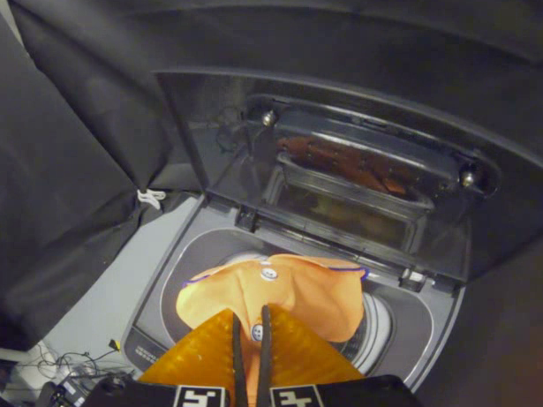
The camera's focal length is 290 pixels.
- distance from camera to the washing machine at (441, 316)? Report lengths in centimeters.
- 26.0 cm
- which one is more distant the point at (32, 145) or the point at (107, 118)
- The point at (107, 118)
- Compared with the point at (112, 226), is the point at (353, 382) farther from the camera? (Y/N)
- N
